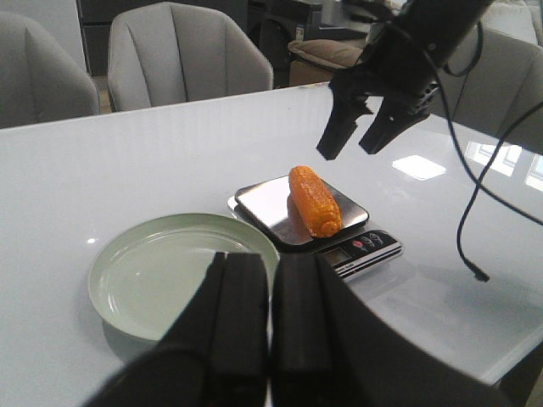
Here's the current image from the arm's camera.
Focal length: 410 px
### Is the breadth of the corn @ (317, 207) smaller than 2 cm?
No

